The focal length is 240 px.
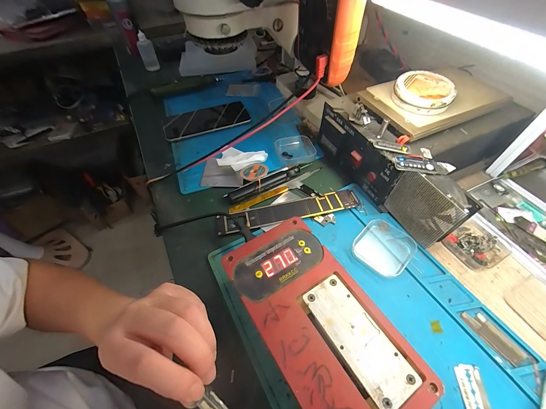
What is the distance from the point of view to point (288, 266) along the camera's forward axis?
243 millimetres

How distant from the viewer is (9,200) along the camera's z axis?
1.029 meters

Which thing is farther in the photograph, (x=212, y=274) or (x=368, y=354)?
(x=212, y=274)

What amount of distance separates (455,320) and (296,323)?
185 mm

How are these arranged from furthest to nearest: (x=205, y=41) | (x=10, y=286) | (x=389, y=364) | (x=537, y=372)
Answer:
1. (x=205, y=41)
2. (x=10, y=286)
3. (x=537, y=372)
4. (x=389, y=364)

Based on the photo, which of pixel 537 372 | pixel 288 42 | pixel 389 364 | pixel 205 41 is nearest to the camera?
pixel 389 364

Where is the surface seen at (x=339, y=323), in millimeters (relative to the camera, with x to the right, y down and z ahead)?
(57, 102, 207)

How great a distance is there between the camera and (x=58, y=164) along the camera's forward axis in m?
1.246

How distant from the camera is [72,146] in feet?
3.965

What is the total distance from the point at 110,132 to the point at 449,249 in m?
1.415

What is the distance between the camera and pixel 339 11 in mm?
233

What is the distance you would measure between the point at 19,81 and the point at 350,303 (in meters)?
1.227

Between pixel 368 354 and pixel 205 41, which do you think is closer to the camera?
pixel 368 354

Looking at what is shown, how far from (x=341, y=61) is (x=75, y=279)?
1.377ft

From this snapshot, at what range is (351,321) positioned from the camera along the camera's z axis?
0.683 ft

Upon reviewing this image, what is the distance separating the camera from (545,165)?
15.03 inches

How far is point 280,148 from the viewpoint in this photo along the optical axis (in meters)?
0.427

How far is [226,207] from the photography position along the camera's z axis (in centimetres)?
35.3

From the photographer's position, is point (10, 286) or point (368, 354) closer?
point (368, 354)

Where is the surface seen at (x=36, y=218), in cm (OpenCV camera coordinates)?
(-105.3, 6.4, 107.4)

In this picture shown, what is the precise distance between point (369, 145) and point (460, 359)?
0.249m

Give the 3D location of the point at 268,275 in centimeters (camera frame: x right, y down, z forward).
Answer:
(-0.5, 7.0, 23.9)

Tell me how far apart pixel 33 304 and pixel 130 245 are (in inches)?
34.33
